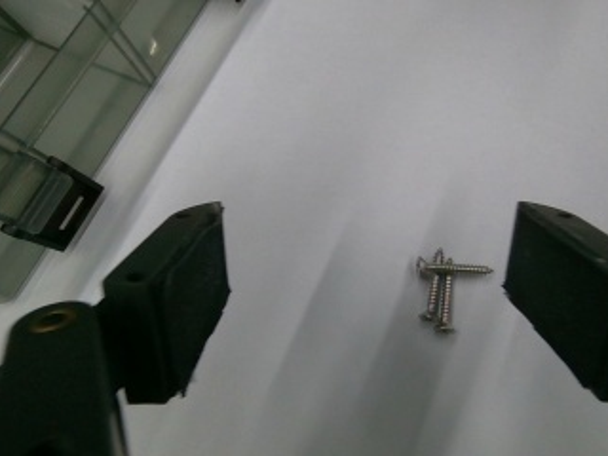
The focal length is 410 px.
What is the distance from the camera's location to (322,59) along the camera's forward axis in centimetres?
16.4

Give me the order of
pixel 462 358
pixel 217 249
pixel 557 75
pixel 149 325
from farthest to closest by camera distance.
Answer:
pixel 557 75 > pixel 462 358 > pixel 217 249 > pixel 149 325

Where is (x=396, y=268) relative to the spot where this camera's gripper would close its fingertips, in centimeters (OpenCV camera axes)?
(1.1, 1.2, 2.7)

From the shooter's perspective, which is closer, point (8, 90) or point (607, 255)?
point (607, 255)

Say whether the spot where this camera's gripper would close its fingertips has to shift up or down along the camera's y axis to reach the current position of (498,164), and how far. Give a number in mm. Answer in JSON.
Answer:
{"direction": "up", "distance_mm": 25}

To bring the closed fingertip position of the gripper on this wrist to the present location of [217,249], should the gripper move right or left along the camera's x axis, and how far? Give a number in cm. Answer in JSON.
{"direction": "left", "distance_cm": 3.9}

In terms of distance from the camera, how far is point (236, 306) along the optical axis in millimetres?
142

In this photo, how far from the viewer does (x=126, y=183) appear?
160 mm

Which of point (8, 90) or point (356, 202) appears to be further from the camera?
point (8, 90)

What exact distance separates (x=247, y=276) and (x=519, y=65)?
0.13m

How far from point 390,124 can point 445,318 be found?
0.07 metres

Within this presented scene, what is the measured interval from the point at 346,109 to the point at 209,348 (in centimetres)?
9.9

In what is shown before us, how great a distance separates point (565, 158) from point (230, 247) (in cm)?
12.3

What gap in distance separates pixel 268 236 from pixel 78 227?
67 mm

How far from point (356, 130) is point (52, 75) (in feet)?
0.32

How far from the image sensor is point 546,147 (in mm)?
141

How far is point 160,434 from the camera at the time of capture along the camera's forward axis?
13.4cm

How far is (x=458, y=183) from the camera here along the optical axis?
0.465 feet

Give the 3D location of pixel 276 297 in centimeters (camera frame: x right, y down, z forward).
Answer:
(-0.9, 2.3, 14.0)

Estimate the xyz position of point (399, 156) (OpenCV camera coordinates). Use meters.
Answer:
(0.035, -0.026, 0.148)

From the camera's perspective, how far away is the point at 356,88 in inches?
6.21

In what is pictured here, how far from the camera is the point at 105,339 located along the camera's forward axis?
0.07 metres

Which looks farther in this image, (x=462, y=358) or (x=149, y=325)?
(x=462, y=358)

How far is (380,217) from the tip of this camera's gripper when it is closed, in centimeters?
3.4

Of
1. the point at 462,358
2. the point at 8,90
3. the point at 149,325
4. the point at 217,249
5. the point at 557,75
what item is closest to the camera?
the point at 149,325

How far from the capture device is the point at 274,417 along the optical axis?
130mm

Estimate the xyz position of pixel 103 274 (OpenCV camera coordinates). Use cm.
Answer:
(-7.0, 1.6, 15.2)
